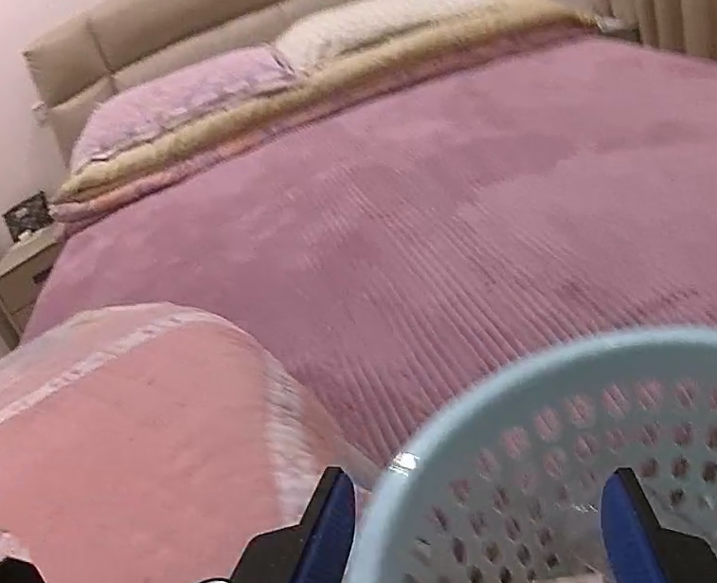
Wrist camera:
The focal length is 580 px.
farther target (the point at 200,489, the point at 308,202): the point at 308,202
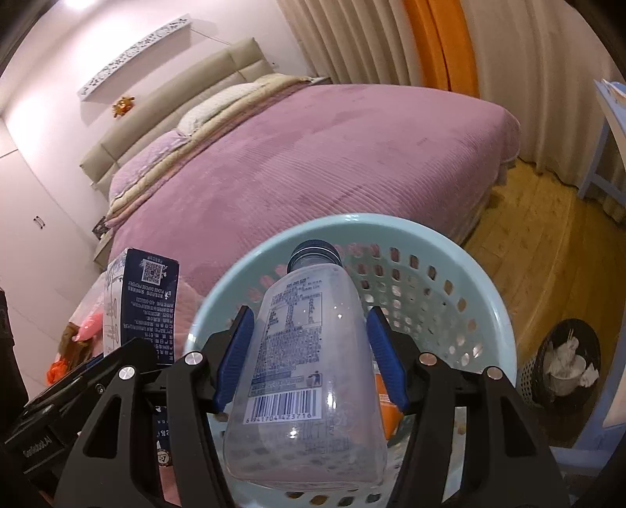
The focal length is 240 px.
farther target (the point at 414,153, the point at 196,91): the point at 196,91
